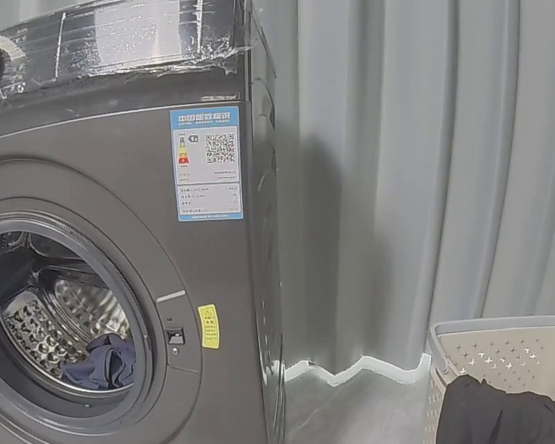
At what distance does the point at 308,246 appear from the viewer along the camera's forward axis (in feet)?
3.292

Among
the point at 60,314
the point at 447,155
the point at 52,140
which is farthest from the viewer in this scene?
the point at 447,155

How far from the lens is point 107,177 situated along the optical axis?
1.217ft

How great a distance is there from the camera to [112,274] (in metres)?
0.396

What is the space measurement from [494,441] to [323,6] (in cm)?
97.4

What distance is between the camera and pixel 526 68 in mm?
867

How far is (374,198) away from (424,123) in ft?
0.796

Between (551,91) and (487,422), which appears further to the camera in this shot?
(551,91)

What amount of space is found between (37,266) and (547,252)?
1.381m

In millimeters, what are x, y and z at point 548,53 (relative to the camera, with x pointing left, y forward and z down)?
(-724, 824, -516)

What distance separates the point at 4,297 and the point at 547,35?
1.435 meters

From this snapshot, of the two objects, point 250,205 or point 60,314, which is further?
point 60,314

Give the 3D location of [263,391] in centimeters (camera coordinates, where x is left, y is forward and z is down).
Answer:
(2.1, 42.1, 21.1)

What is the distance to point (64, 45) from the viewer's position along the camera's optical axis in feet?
1.120

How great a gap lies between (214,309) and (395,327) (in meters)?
0.792

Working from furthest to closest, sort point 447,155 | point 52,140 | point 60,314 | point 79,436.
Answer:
point 447,155 > point 60,314 > point 79,436 > point 52,140

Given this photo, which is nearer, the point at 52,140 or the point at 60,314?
the point at 52,140

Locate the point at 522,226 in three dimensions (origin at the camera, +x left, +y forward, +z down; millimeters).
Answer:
(-718, 934, -16)

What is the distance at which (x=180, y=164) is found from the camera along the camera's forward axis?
362 millimetres

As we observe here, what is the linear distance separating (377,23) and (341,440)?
1.059m

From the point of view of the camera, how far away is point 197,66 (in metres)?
0.334

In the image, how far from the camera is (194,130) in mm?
355

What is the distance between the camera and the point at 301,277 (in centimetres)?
101.3
